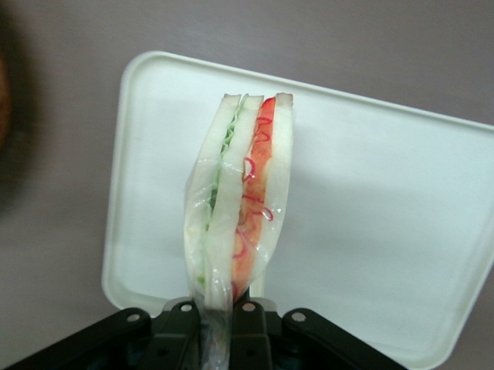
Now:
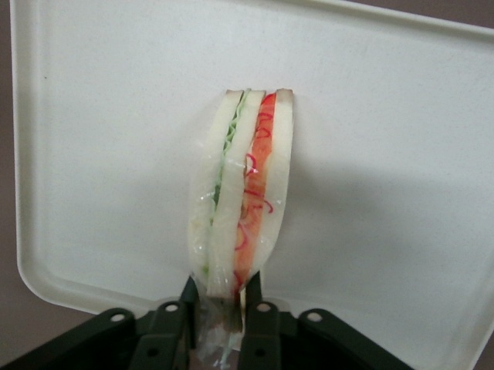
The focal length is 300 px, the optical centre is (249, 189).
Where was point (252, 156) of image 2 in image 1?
moved
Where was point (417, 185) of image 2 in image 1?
[413, 215]
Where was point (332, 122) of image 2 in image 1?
[353, 172]
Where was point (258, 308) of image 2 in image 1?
on the gripper
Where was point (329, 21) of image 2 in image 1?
[353, 103]
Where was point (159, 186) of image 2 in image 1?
hidden
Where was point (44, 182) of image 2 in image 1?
[127, 214]
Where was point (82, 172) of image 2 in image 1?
[159, 206]
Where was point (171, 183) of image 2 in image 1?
hidden
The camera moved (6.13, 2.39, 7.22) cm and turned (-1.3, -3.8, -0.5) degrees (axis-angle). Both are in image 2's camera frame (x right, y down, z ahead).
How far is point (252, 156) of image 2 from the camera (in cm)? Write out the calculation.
Match in image 1: it moved, so can't triangulate
Estimated depth ≈ 15.1 cm
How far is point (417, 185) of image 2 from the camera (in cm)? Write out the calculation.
Match in image 1: (413, 215)
Lens distortion: small
Corrected for the turn = (413, 215) rotated by (1.3, 3.8, 0.5) degrees = (439, 211)
Parallax in y = 211 - 185 = 26 px
Pixels from centre = 211 - 189 = 22 px
Depth = (focal length · move down - pixels from centre · move ahead) / parallax = (300 · 2.39 - 22 · 7.22) / 26 = (717 - 158.84) / 26 = 558.16 / 26 = 21.5 cm
